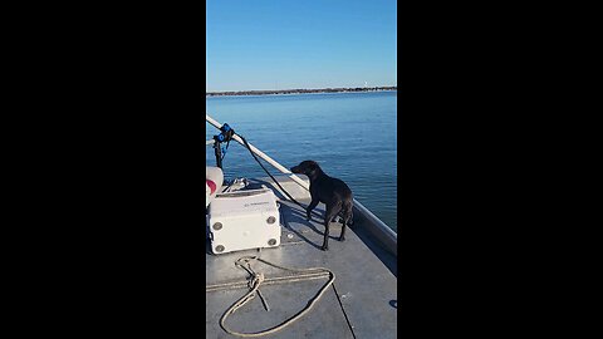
By my estimate, the white storage box is 3.00 metres from the camera.
In reality, the white storage box is 0.49 metres wide.
